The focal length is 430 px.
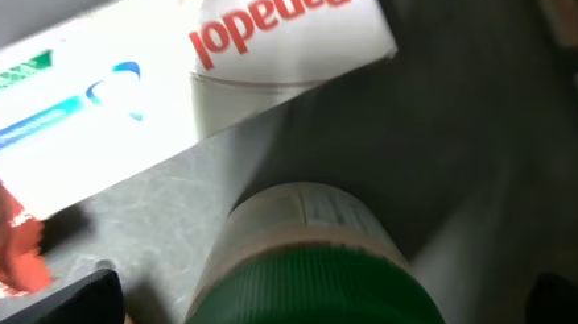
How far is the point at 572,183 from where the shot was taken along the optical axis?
0.156 meters

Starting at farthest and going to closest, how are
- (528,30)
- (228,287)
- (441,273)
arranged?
(441,273) → (528,30) → (228,287)

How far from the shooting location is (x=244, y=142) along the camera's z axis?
0.510 feet

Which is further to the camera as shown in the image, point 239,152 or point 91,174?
point 239,152

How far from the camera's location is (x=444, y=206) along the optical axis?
161mm

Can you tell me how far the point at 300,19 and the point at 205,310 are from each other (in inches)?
3.12

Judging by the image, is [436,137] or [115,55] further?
[436,137]

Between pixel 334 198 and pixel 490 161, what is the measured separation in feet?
0.211

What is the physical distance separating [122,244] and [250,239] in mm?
71

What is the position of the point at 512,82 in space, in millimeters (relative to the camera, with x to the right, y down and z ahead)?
(83, -30, 151)

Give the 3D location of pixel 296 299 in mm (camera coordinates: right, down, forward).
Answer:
(2, 26, 81)

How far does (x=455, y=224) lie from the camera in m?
0.162

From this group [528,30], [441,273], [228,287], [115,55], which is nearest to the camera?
[228,287]

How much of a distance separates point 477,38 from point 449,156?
0.145ft

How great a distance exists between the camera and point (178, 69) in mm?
121

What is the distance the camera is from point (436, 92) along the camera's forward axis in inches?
6.01

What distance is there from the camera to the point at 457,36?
14.9 cm

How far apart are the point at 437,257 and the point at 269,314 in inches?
4.18

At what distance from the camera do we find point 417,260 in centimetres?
16.5

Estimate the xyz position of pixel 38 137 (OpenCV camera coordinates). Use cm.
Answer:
(-7.0, -0.7, 12.5)

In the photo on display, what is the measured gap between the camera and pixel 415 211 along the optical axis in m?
0.162

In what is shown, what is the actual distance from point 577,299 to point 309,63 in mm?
86

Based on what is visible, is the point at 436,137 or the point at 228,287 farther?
the point at 436,137
